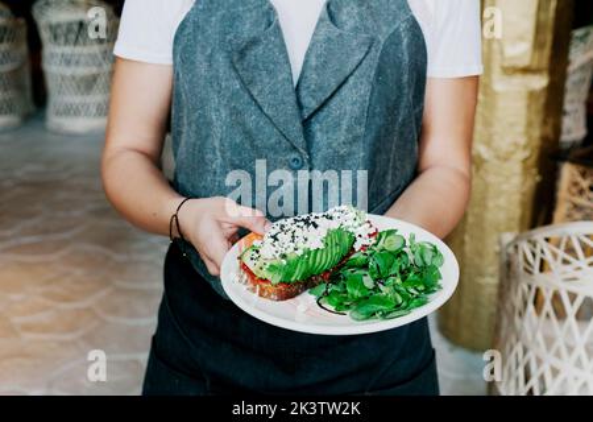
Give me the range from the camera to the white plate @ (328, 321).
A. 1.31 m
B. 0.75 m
A. 1.31 m
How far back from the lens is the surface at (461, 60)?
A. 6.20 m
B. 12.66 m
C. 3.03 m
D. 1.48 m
D. 1.48 m
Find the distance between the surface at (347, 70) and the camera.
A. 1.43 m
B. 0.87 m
A. 1.43 m
